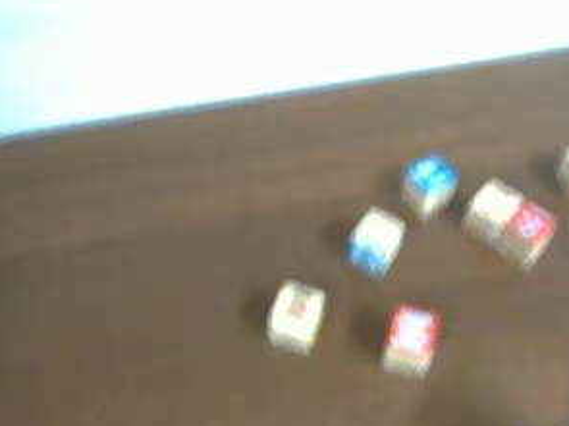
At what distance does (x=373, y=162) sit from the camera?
571mm

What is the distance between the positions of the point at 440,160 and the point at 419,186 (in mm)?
30

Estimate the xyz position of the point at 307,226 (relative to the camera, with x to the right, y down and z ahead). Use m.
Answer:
(0.019, 0.011, 0.529)

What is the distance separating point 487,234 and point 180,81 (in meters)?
0.316

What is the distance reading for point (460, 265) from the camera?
1.648 ft

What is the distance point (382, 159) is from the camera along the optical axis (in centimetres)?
57.4

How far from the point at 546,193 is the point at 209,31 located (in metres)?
0.331

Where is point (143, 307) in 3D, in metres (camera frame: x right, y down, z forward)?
(-0.109, 0.073, 0.486)

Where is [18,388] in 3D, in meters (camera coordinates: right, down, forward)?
(-0.191, 0.126, 0.447)

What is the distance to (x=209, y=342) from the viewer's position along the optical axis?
46.6 centimetres

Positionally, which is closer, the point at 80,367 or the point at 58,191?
the point at 80,367

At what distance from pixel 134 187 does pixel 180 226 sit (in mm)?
64

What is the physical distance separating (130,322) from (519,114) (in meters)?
0.408

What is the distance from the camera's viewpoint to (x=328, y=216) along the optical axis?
1.754 ft

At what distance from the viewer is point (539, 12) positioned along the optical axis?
0.625 m

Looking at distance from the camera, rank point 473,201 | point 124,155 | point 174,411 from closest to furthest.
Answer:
1. point 174,411
2. point 473,201
3. point 124,155

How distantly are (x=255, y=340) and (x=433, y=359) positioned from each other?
129mm

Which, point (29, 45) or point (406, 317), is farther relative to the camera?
point (29, 45)

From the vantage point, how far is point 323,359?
45.5 cm

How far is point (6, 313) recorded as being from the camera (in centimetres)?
48.5

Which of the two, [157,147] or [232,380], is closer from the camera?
[232,380]

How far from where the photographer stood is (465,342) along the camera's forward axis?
1.513 feet

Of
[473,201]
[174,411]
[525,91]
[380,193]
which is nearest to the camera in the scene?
[174,411]
